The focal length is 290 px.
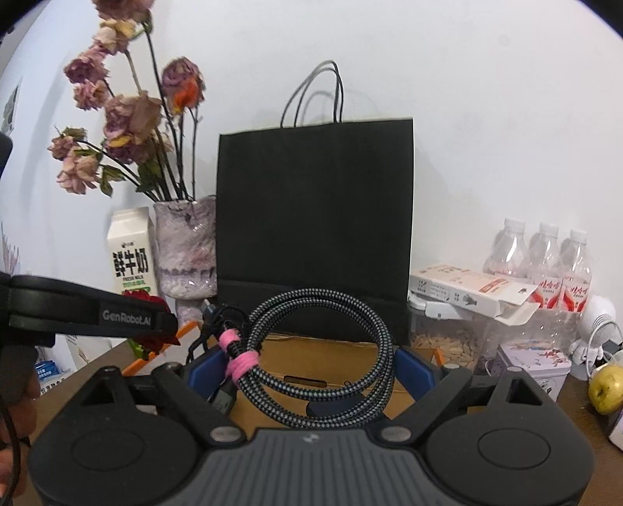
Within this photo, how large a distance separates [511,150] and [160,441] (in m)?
0.472

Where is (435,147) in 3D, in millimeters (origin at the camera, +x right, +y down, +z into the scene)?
(175, -189, 354)

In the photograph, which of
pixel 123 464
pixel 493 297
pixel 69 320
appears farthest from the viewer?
pixel 493 297

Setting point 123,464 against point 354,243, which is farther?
point 354,243

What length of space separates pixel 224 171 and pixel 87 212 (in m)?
0.585

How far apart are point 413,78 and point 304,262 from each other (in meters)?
0.316

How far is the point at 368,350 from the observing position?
13.05 inches

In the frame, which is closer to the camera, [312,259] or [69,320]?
[69,320]

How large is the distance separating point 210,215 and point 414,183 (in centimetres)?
29.3

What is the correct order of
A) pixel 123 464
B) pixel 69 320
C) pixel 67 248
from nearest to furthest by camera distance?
pixel 123 464
pixel 69 320
pixel 67 248

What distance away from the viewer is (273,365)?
375 millimetres

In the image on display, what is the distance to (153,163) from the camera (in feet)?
1.075

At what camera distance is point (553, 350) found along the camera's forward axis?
287 mm

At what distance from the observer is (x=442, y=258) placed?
0.399 metres

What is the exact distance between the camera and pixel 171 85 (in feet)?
0.795

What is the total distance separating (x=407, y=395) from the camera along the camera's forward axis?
13.09 inches

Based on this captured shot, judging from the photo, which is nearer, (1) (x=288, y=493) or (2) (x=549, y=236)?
(1) (x=288, y=493)

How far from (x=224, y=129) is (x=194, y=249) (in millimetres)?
225

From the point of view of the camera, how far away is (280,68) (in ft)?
1.240

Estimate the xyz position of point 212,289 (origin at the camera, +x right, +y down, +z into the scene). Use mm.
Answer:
(-145, 12, 403)

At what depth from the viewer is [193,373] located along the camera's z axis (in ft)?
0.338

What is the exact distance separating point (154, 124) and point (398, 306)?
376mm

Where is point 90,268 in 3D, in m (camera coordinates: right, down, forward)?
(-0.653, -0.034, 0.668)
